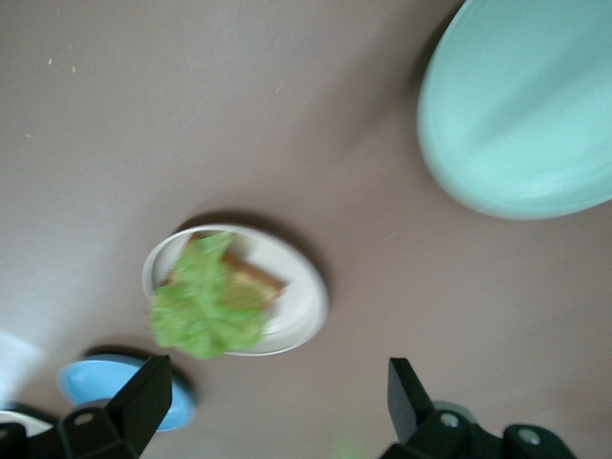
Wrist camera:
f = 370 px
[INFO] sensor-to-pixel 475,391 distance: 19.6 in
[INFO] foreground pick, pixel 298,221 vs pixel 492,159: pixel 492,159
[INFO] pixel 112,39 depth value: 11.3 in
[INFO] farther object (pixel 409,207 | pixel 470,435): pixel 409,207
